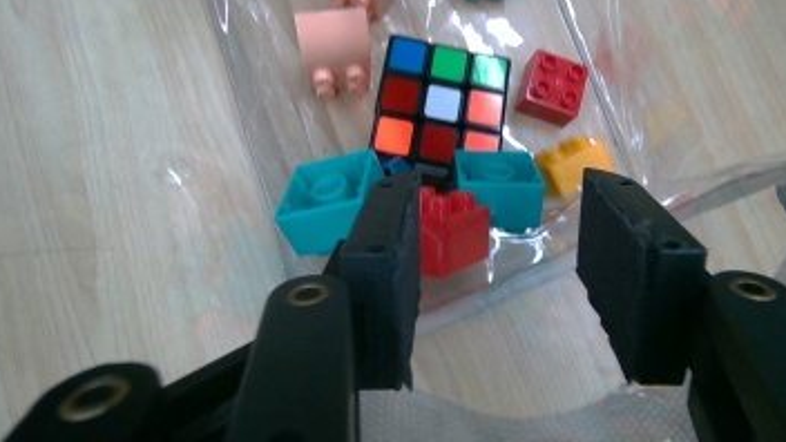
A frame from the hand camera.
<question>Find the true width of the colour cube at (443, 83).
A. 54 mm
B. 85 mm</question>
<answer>A. 54 mm</answer>
